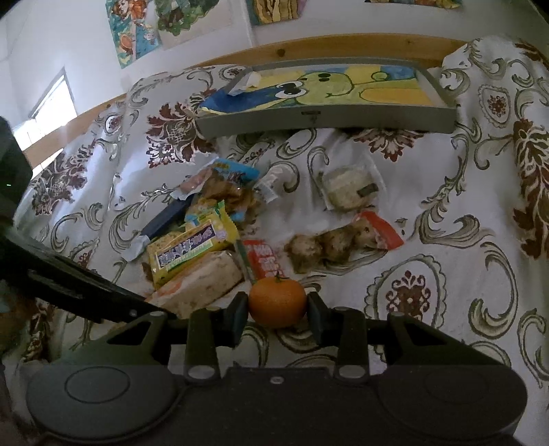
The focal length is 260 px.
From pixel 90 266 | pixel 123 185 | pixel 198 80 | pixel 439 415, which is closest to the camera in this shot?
pixel 439 415

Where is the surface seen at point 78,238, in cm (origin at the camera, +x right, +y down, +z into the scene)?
(-29.4, 0.3, 29.5)

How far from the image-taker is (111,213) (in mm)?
317

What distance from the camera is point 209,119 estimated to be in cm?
32.5

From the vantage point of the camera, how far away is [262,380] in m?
0.054

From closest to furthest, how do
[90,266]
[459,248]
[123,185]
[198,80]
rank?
[459,248]
[90,266]
[123,185]
[198,80]

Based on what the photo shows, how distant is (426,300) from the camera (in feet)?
0.496

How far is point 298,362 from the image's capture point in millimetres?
149

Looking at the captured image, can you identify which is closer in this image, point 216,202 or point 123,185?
point 216,202

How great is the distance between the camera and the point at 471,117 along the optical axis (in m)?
0.233

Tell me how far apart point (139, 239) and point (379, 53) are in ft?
1.828

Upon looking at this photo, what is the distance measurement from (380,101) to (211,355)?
0.392 m

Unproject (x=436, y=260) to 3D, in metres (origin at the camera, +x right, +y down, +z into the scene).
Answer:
(0.119, 0.018, 0.165)

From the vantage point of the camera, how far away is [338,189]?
0.261m

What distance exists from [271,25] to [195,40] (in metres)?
0.241

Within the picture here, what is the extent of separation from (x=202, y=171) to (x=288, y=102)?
178 millimetres

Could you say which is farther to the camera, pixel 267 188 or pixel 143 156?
pixel 143 156

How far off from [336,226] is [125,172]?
34.1 centimetres

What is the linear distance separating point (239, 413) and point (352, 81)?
49.2 cm

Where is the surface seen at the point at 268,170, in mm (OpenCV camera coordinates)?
(-11, -77, 292)

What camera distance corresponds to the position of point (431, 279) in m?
0.157

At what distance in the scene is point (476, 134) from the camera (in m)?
0.231

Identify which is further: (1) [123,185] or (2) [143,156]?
(2) [143,156]
